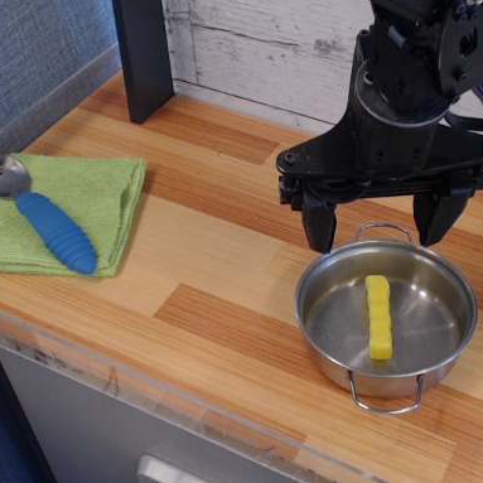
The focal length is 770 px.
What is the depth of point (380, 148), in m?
0.324
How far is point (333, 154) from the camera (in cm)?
34.5
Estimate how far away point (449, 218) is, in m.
0.375
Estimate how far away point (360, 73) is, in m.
0.309
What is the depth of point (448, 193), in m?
0.359
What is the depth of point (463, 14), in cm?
24.9
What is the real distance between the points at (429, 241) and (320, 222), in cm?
6.5
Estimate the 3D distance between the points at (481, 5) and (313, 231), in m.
0.147
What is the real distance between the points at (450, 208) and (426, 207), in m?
0.023
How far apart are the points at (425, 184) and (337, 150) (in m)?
0.048
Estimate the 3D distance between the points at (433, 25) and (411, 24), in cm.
2.7
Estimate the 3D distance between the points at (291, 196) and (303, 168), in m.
0.021
